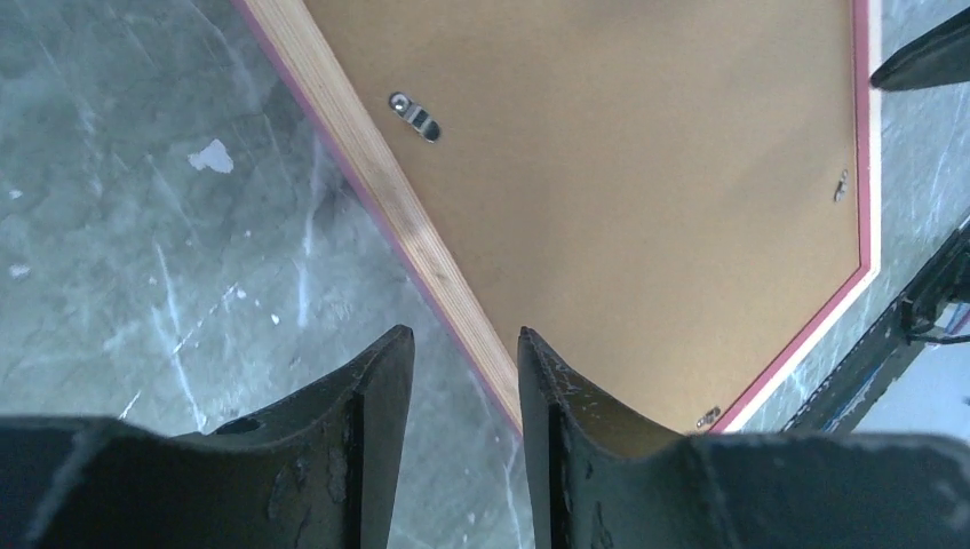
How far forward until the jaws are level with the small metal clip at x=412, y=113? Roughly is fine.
Around 8 cm to go.
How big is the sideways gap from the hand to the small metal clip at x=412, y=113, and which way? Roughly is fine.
About 2 cm to the left.
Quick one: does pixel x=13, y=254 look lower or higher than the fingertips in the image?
In the image, pixel x=13, y=254 appears higher than the fingertips.
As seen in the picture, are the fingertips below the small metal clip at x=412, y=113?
Yes.
